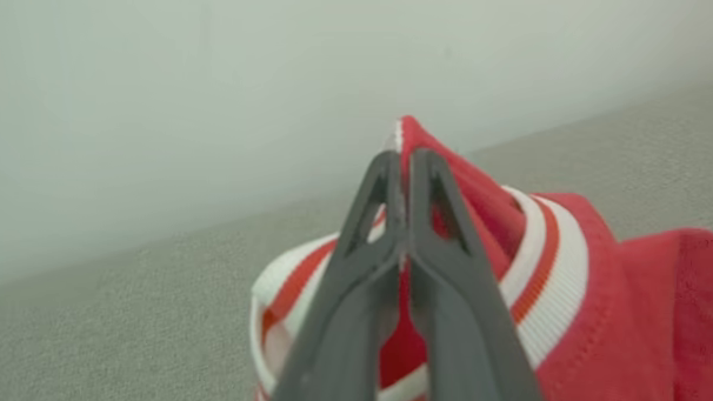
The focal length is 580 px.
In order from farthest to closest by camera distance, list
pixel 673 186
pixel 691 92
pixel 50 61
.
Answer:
pixel 691 92 → pixel 50 61 → pixel 673 186

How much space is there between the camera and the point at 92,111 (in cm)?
52.1

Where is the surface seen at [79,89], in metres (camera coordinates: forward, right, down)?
(0.509, -0.243, -0.097)

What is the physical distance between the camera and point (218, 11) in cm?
50.7

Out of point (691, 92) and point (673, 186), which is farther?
point (691, 92)

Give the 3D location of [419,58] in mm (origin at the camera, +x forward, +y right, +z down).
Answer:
(590, 65, -149)

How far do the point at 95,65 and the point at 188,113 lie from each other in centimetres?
9.0

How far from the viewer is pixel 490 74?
24.65 inches

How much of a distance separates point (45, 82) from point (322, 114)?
0.250 meters

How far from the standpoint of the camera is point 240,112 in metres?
0.562

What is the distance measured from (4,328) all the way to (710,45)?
2.632 feet

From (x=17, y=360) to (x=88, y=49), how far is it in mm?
260

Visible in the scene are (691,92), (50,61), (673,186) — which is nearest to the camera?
(673,186)

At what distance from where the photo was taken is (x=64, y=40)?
48.5 centimetres

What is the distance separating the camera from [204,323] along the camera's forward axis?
36.1cm

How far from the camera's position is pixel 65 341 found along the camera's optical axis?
370 millimetres

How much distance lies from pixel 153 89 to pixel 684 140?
46.9 centimetres

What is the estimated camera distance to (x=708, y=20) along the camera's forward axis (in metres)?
0.682

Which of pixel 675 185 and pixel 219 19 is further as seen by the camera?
pixel 219 19

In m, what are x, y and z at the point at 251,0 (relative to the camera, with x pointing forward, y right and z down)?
(0.510, -0.097, -0.181)

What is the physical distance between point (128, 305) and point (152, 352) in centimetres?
5.3

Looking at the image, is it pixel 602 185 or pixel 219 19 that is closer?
pixel 602 185

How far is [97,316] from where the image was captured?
38.4 centimetres
